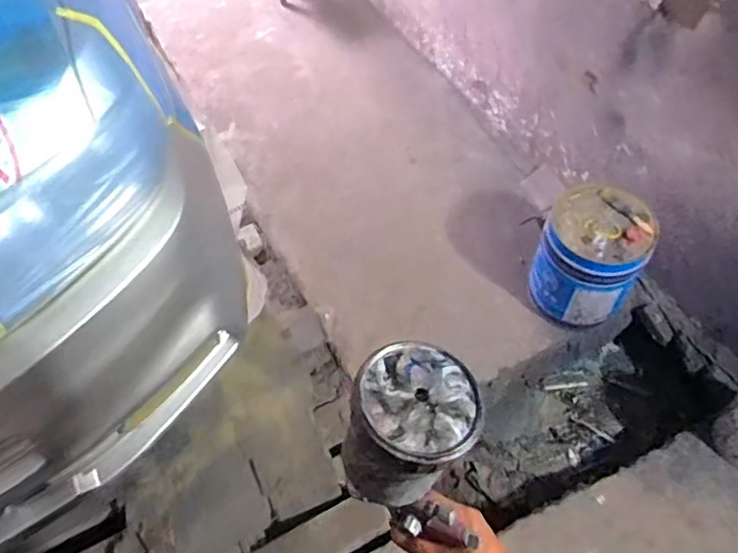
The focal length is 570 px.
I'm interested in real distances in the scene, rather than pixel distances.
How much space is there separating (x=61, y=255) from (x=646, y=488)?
1431mm

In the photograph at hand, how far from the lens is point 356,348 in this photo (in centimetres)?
174.5

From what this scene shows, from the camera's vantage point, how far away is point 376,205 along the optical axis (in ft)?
6.738

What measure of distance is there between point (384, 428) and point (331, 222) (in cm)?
165.1

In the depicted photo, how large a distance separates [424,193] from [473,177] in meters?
0.190

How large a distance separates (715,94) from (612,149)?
0.396 m

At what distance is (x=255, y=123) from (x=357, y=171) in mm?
518

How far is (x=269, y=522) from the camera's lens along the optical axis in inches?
57.02

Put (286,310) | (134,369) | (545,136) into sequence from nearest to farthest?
(134,369) < (286,310) < (545,136)

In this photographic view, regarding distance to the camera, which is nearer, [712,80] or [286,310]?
[712,80]

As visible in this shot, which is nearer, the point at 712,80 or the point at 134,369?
the point at 134,369

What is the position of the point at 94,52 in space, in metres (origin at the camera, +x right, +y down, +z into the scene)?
(-0.372, -0.304, 0.779)

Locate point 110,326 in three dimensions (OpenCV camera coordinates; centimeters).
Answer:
(-44.9, 8.7, 99.5)

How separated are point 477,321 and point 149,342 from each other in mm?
1074

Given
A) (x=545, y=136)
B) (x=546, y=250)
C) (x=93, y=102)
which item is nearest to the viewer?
(x=93, y=102)

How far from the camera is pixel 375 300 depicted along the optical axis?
1.851 metres

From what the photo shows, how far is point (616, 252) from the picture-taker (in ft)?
4.726

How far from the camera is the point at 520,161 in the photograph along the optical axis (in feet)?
7.188

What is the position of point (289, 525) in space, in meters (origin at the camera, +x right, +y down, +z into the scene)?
(-0.198, 0.624, 1.433)

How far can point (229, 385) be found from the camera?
1.588 metres

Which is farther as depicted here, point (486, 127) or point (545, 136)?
point (486, 127)

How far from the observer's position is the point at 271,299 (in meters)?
1.850

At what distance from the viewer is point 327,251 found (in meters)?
1.930
